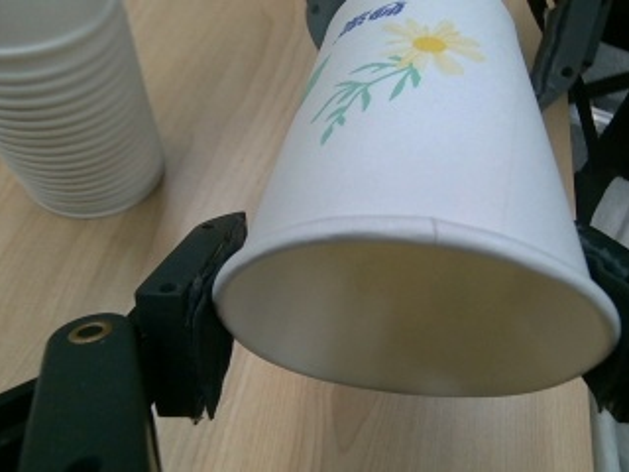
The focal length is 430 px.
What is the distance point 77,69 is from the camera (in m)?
0.160

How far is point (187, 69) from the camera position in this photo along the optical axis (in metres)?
0.294

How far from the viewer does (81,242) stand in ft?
0.740

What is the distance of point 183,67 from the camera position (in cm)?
29.4

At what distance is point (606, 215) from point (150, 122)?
0.966ft

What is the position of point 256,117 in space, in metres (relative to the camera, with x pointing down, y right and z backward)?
(-0.078, -0.037, -0.282)

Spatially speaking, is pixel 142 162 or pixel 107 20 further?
pixel 142 162

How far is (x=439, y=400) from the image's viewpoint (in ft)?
0.685

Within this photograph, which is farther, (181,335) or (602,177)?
(602,177)

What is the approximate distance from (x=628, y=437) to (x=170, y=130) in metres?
0.308

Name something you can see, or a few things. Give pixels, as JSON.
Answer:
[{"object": "cup", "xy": [421, 156]}]

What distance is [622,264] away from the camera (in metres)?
0.068

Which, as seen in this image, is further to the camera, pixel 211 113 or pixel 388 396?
pixel 211 113

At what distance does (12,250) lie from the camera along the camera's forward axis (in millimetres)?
219

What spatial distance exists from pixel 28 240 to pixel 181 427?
123 millimetres

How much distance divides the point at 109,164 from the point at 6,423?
16.3cm

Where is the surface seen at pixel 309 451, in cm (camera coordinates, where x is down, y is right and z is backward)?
(9.7, -0.2, -19.2)

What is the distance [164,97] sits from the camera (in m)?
0.280
